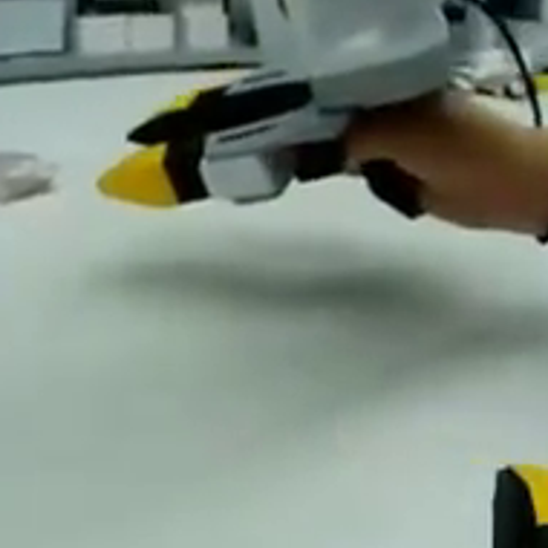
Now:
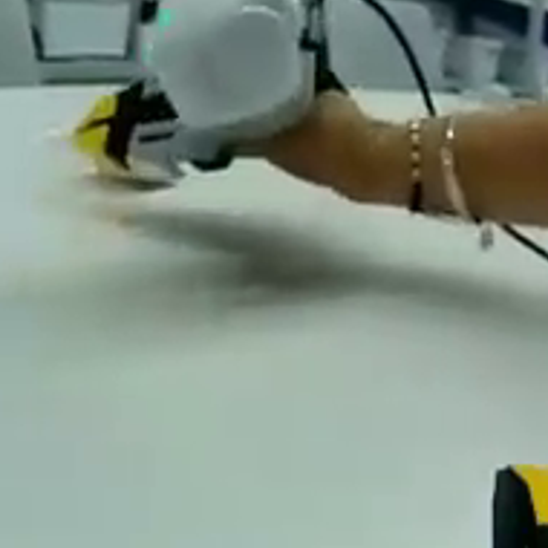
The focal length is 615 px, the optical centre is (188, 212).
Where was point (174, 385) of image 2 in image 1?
[32, 381]
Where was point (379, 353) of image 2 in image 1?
[244, 339]
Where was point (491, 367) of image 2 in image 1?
[365, 348]
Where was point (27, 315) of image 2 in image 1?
out of view
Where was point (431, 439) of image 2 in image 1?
[282, 426]
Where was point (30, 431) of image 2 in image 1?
out of view
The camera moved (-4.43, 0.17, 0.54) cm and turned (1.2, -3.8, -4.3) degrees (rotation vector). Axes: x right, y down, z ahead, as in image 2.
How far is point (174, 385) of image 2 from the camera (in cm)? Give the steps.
In image 1: (32, 381)
Lens distortion: too large to triangulate
Depth ≈ 21.8 cm
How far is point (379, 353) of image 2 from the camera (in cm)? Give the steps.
In image 1: (244, 339)
Lens distortion: too large to triangulate
Depth ≈ 24.5 cm
